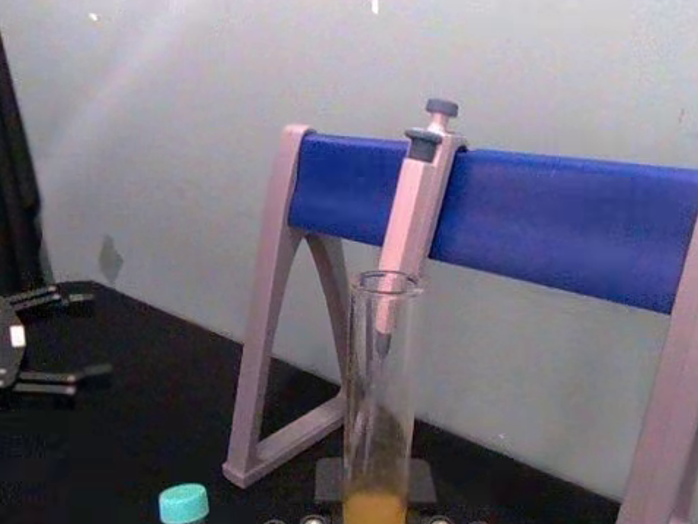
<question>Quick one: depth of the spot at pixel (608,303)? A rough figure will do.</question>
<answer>about 16 inches</answer>
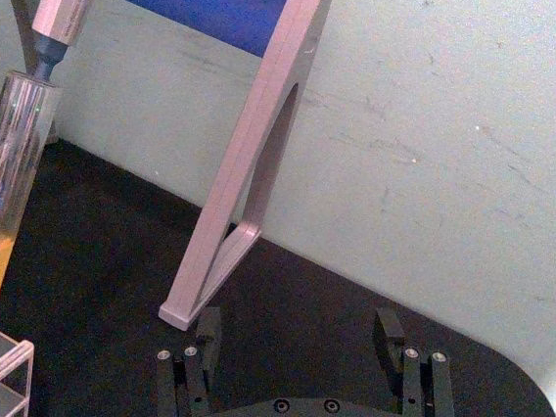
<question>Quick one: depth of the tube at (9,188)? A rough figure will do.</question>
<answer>about 6 inches</answer>
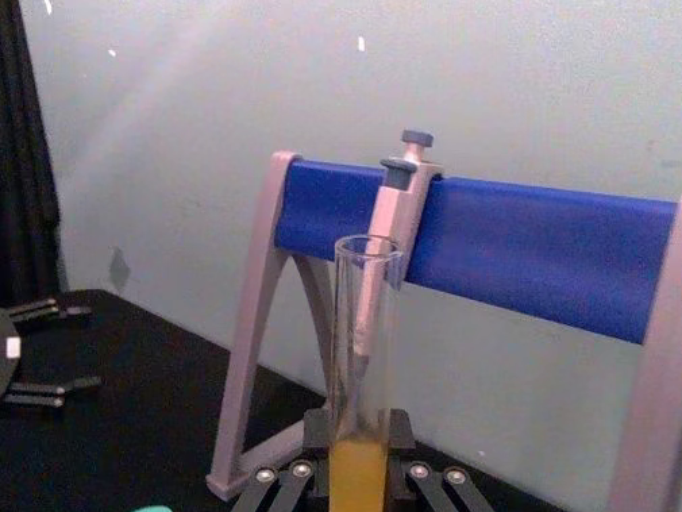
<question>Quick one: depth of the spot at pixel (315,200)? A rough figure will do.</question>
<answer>about 15 inches</answer>
